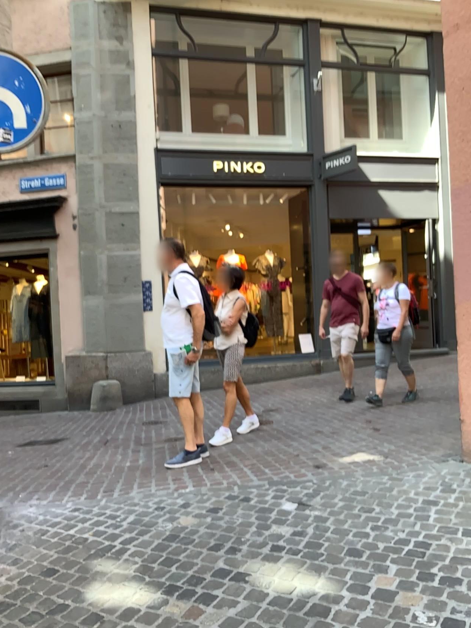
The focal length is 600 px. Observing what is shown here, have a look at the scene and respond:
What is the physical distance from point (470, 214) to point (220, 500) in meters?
2.42

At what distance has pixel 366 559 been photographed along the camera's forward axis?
9.09ft

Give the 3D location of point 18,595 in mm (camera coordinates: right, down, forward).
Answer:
(-999, 1296, 2741)

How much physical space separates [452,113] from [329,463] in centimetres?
248

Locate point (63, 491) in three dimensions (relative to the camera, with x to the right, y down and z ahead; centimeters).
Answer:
(-119, 122, 411)

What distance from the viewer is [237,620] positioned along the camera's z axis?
7.87 ft

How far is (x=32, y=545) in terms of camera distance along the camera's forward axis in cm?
327

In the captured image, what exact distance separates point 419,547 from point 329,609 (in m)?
0.65

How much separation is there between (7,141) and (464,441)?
3.38m

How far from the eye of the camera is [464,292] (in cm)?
394

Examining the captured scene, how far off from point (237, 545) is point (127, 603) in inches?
25.7

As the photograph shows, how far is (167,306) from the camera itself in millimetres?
4770

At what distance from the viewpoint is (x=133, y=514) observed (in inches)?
142

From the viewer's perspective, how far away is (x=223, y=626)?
237 cm

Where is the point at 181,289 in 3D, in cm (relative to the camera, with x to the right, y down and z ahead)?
(-43, -19, 472)

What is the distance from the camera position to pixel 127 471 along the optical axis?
444 centimetres

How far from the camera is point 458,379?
4.06 m
